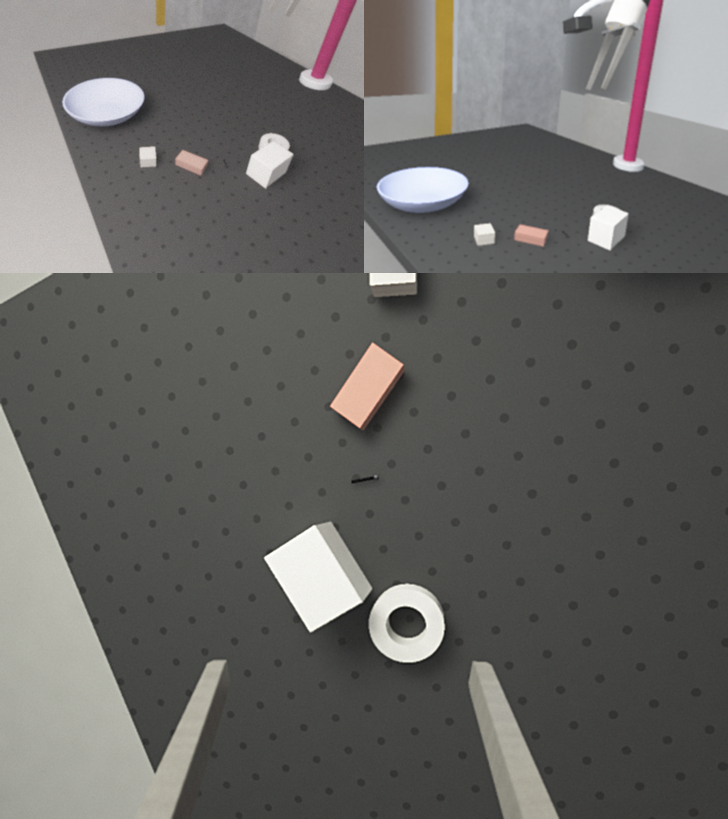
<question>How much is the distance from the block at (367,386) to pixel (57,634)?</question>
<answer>around 120.2 centimetres</answer>
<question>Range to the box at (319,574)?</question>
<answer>around 33.9 centimetres</answer>
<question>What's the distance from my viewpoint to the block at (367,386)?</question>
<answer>around 35.2 centimetres</answer>
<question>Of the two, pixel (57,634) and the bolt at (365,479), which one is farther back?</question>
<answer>pixel (57,634)</answer>
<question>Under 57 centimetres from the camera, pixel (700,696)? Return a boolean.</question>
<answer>true</answer>
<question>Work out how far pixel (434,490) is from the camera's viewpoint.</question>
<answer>around 36.8 centimetres</answer>
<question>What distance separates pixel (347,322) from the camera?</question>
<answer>around 36.5 centimetres</answer>
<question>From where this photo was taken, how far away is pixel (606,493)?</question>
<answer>around 34.8 centimetres</answer>
